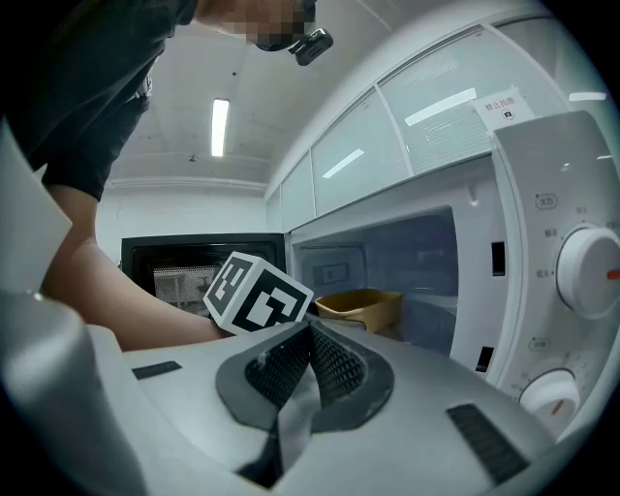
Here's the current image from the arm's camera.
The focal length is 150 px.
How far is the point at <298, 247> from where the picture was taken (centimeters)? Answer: 31.6 cm, roughly.
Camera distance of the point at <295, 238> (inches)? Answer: I'd estimate 11.7 in.
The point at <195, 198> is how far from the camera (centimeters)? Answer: Roughly 269.4 cm.
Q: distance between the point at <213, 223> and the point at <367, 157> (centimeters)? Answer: My estimate is 321.9 cm.
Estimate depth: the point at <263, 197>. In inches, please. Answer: Maybe 137.7 in.
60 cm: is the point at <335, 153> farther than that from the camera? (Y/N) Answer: Y
